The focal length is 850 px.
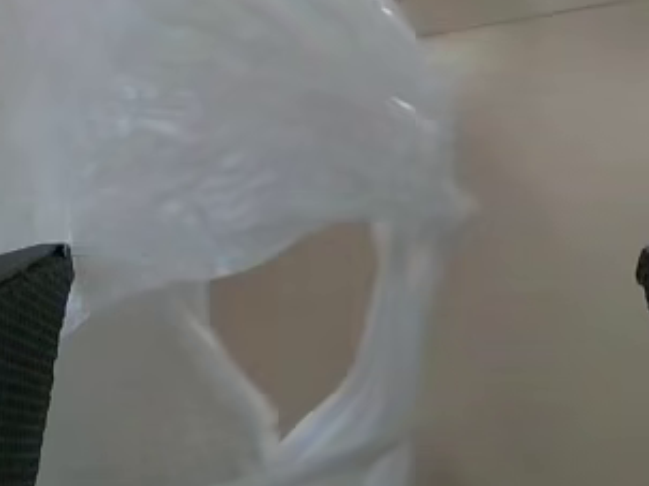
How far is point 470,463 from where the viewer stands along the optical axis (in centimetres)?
12.4

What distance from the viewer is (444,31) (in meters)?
0.274

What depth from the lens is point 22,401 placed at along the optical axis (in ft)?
0.278

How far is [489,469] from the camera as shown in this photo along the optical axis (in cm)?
12.3

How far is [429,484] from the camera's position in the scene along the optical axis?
0.121 metres
